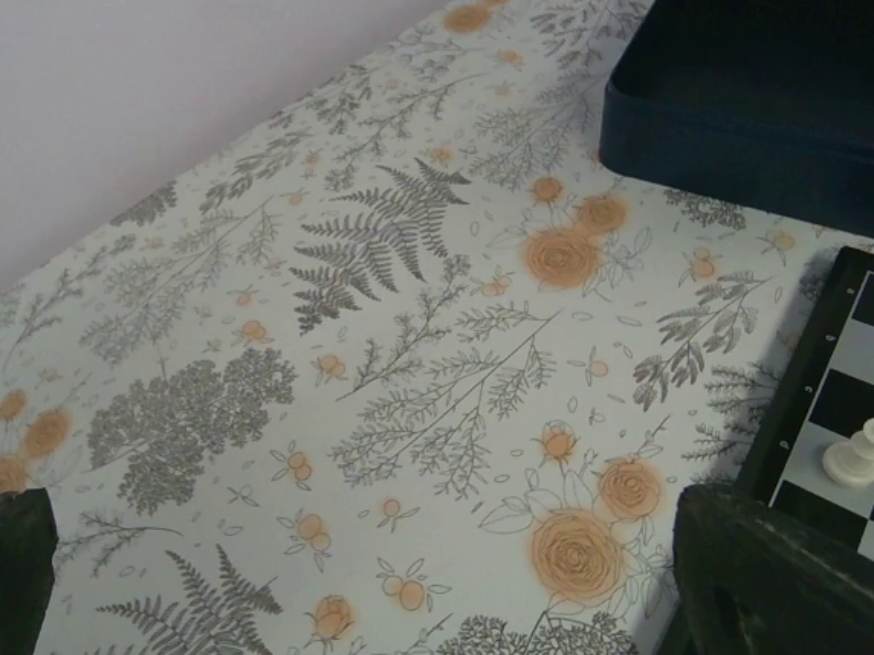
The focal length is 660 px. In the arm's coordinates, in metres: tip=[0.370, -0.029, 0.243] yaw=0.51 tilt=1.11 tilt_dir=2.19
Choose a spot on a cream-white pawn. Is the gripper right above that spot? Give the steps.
Cream-white pawn: pixel (851, 457)
Where the gripper would land: below the picture
Error right in the picture ≈ 0.167 m
Error up in the picture ≈ 0.082 m
Picture right, in the arm's axes = (cos(yaw), sin(yaw)) = (cos(0.51), sin(0.51)) = (0.873, 0.488)
Picture up, in the arm's axes = (-sin(yaw), cos(yaw)) = (-0.488, 0.873)
Move = error right · picture right + error up · picture up = 0.167 · (0.873, 0.488) + 0.082 · (-0.488, 0.873) = (0.106, 0.153) m
Target = tip + move = (0.370, -0.029) + (0.106, 0.153) = (0.476, 0.124) m
Length of the move = √(0.106² + 0.153²) = 0.186 m
Lined up (within 0.02 m)? 0.186 ≥ 0.02, so no
